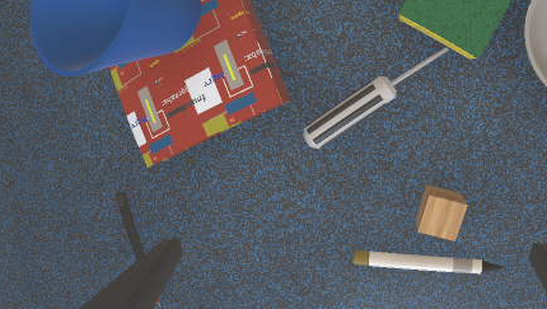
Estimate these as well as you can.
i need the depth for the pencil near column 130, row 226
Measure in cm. 32.6 centimetres, roughly.
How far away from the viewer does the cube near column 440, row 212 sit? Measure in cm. It's roughly 22.6 centimetres from the lens.
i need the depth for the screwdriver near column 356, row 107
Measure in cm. Estimated at 23.9 centimetres.
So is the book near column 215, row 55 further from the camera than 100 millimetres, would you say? Yes
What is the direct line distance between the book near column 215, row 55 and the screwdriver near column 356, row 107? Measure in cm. Roughly 10.2 centimetres.
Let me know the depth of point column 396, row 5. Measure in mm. Maybe 235 millimetres.
